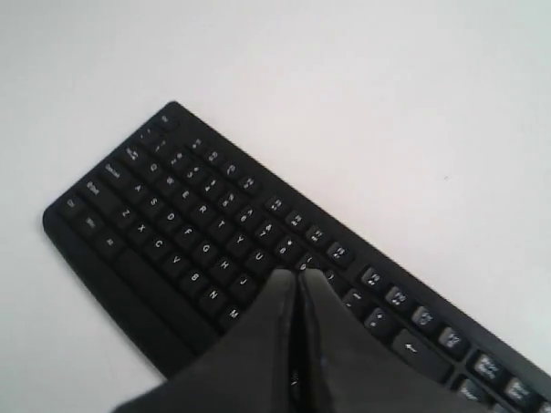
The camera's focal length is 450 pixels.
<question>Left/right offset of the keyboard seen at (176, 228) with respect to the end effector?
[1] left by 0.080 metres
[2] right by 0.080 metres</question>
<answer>[1] left by 0.080 metres</answer>
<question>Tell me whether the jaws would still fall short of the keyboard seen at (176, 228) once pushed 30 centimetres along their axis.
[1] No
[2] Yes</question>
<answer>[1] No</answer>
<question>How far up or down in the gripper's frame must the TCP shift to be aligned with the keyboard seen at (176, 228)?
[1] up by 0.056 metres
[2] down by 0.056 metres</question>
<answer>[2] down by 0.056 metres</answer>
